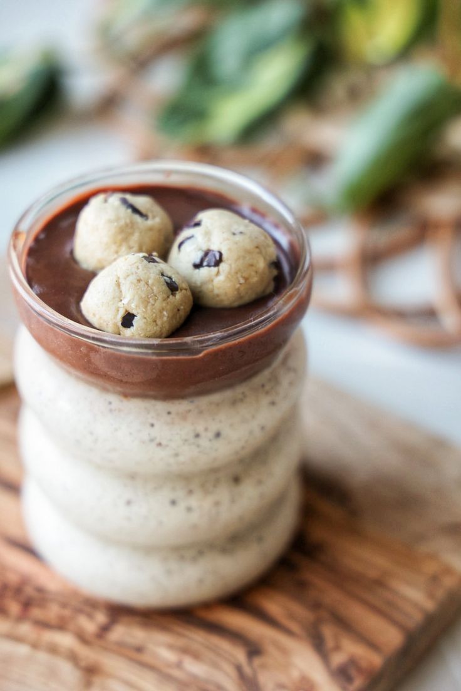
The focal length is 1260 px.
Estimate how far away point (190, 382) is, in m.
0.323
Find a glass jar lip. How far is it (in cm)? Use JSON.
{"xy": [170, 341], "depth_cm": 31.3}
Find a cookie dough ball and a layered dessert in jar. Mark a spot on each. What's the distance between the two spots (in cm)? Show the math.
Cookie dough ball: pixel (137, 297), depth ≈ 31.7 cm
Layered dessert in jar: pixel (161, 379), depth ≈ 32.0 cm
Gap in the image plane ≈ 2.2 cm
Depth gap = 32.0 - 31.7 = 0.3 cm
Total distance = √(gap in the image plane² + depth gap²) = √(2.2² + 0.3²) = 2.2 cm
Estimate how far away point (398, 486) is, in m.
0.408
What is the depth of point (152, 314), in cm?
31.8
